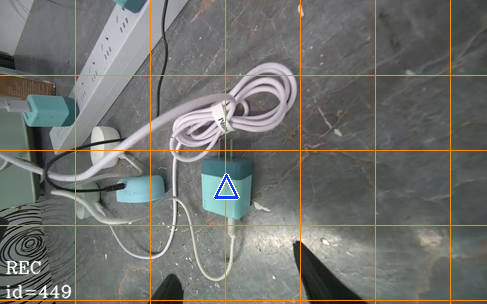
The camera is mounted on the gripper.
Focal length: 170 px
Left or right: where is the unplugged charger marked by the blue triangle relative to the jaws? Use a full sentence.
The unplugged charger marked by the blue triangle lies to the gripper's left.
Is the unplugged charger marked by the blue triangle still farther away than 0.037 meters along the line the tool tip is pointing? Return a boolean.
True
